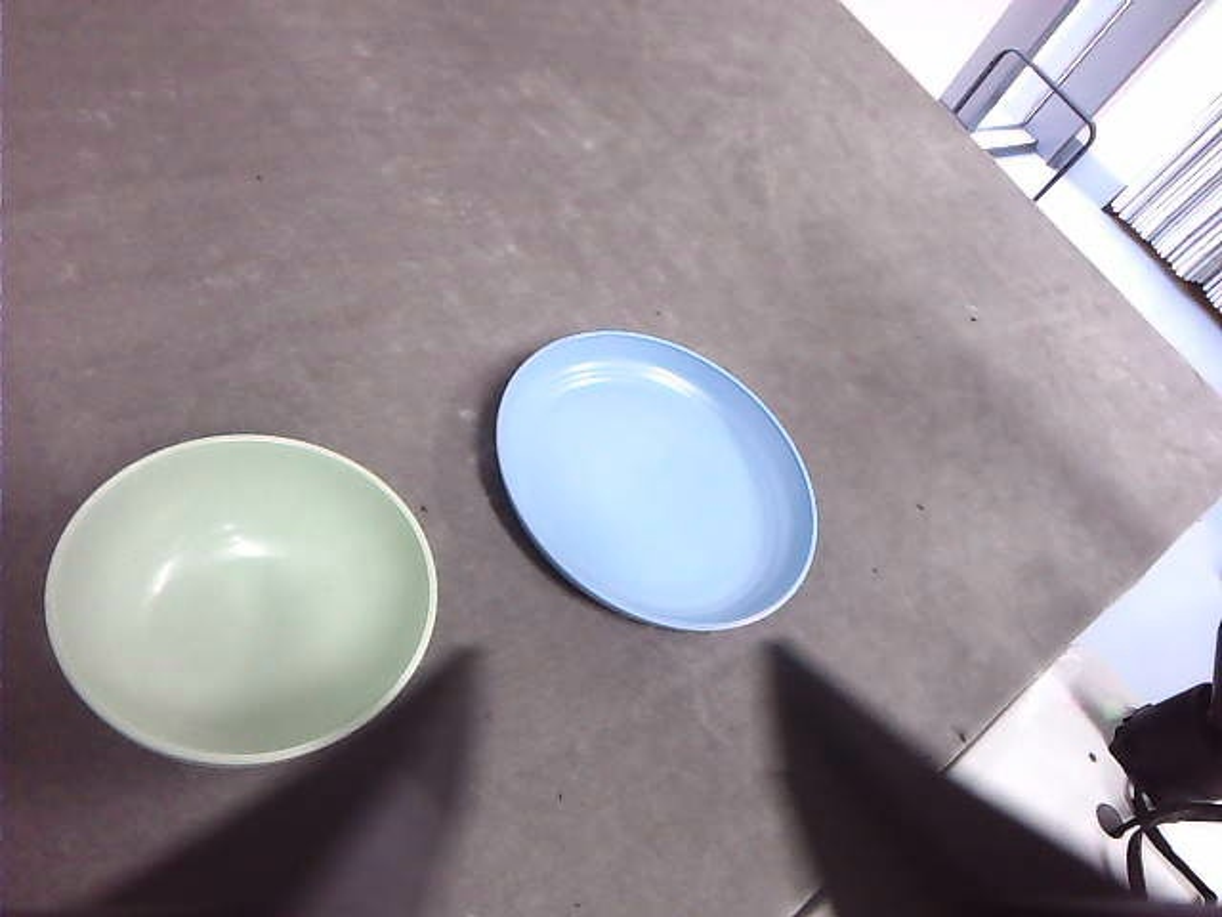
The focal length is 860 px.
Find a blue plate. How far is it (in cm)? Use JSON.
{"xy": [655, 478], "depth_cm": 51.2}
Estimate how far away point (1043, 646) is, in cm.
57.3
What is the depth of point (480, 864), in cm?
35.9
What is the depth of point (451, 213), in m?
0.577
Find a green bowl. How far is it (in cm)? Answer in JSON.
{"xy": [243, 583], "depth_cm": 38.0}
